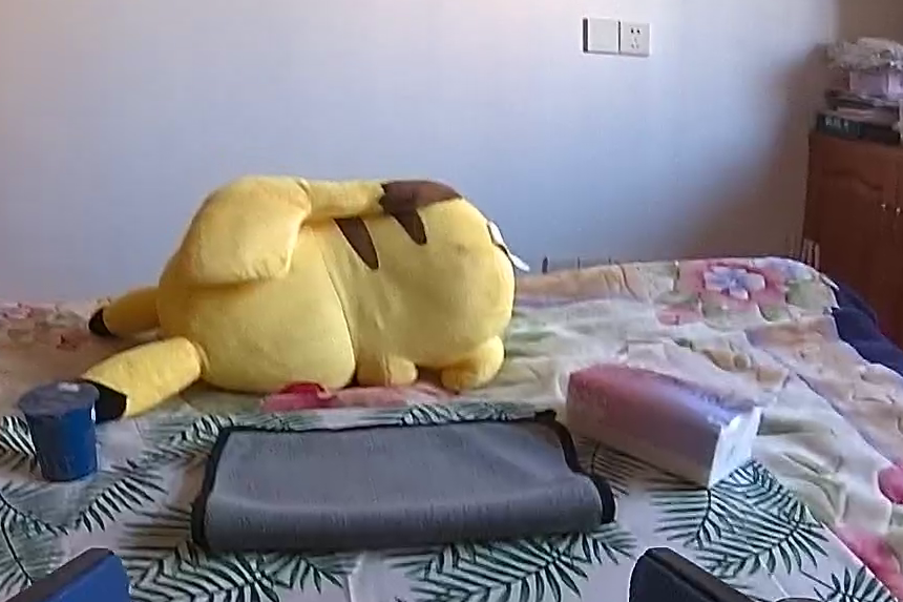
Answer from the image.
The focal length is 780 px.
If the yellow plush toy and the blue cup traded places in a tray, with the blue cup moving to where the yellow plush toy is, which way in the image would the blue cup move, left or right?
right
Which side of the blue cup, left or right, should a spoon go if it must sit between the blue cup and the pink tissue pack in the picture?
right
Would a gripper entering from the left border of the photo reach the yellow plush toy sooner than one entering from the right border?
yes
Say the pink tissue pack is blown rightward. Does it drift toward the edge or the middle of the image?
the edge
